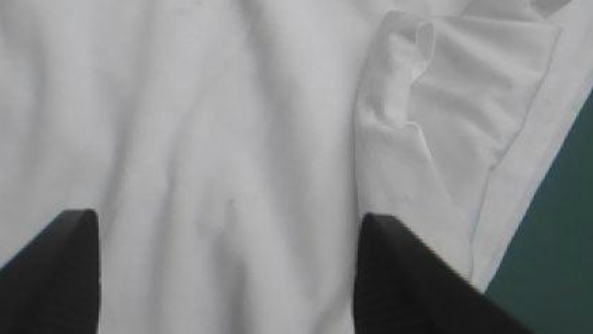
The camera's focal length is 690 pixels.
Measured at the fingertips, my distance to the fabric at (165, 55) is 220 mm.
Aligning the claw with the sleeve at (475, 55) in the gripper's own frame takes 115 mm right and 30 mm down.
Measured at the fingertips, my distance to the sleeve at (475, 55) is 233 mm.
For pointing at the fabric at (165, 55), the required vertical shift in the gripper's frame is down.
